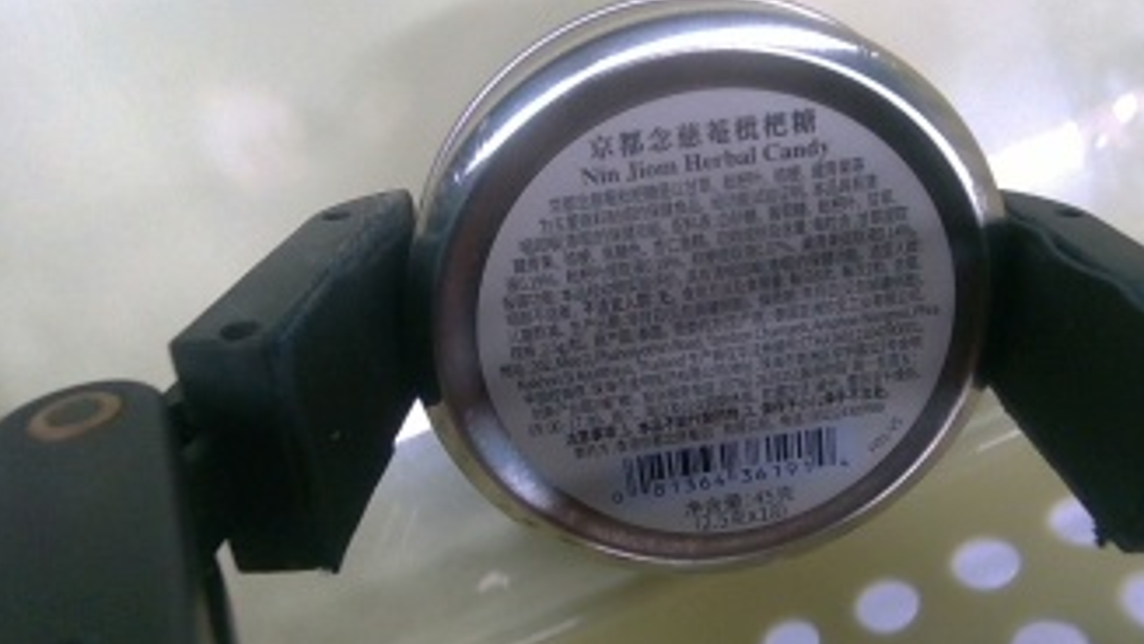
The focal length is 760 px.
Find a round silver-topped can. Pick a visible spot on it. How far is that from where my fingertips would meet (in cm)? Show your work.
Where the fingertips would meet: at (691, 254), depth ≈ 10.8 cm
Round silver-topped can: at (711, 208), depth ≈ 8.9 cm
Forward = object depth - fingertip depth = 8.9 - 10.8 = -1.9 cm
Right of the fingertips ≈ 0.2 cm
Down from the fingertips ≈ -0.5 cm
Distance = √(forward² + right² + down²) = √((-1.9)² + 0.2² + (-0.5)²) = 2.0 cm
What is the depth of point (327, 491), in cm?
7.8
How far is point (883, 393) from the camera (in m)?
0.098
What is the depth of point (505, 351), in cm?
9.3
